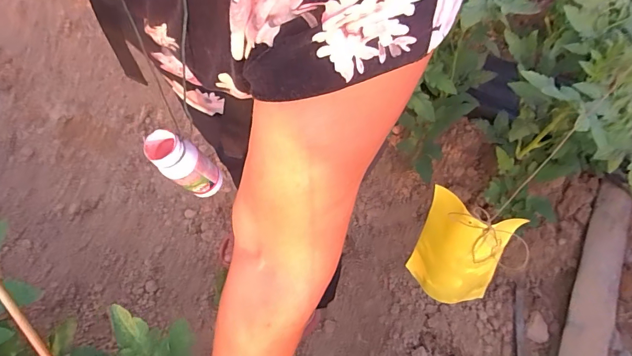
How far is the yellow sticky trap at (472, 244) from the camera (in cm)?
77.2
